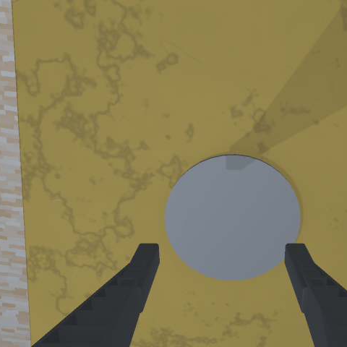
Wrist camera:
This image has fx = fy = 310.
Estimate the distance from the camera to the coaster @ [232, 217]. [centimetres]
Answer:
I'd say 23.1 cm.
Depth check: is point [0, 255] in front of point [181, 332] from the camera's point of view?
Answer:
No.
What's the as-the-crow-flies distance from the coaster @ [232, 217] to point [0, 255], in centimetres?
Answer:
approx 147.0 cm
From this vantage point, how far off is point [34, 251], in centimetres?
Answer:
Depth: 27.2 cm.
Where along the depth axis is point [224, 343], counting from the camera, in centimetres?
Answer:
Looks like 26.8 cm.
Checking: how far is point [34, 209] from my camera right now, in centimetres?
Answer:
Roughly 26.1 cm from the viewpoint.
